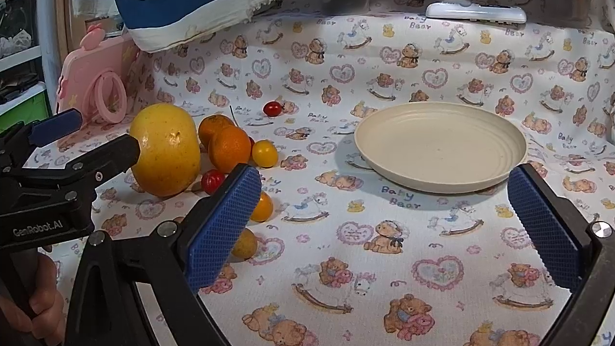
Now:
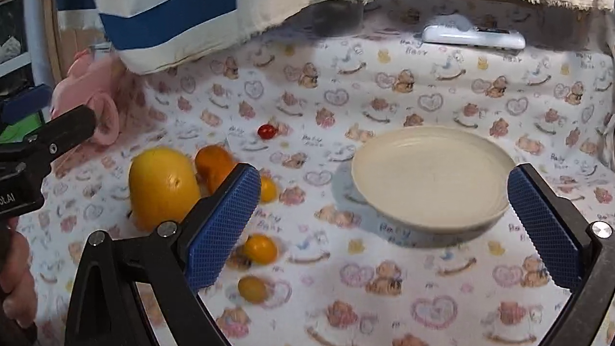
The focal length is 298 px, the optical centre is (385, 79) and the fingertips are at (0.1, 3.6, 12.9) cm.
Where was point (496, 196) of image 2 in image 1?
[502, 166]
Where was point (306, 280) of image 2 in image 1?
[300, 238]
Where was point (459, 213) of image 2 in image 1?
[465, 180]
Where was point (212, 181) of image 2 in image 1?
[214, 142]
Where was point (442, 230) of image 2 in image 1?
[448, 193]
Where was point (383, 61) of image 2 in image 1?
[388, 35]
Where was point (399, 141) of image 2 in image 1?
[404, 116]
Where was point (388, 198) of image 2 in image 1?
[391, 166]
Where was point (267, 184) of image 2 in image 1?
[269, 151]
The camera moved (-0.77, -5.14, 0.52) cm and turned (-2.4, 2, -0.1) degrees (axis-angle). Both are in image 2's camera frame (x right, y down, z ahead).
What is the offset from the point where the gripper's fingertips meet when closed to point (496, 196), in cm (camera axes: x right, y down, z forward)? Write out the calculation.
Match in image 1: (502, 166)
Lens distortion: too large to triangulate
Estimated depth ~ 29.9 cm
Right of the camera ~ 12.4 cm
Down from the camera ~ 13.2 cm
Offset = (right, down, depth) - fingertips = (12.4, 13.2, 29.9) - (0.1, 3.6, 12.9) = (12.3, 9.6, 17.0) cm
Is that point where the fingertips would close? no
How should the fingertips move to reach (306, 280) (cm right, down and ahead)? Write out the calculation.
Match in image 1: (300, 238)
Lens distortion: too large to triangulate
Estimated depth ~ 20.1 cm
Right of the camera ~ -6.7 cm
Down from the camera ~ 16.8 cm
Offset = (right, down, depth) - fingertips = (-6.7, 16.8, 20.1) - (0.1, 3.6, 12.9) = (-6.8, 13.2, 7.2) cm
Is that point where the fingertips would close? no
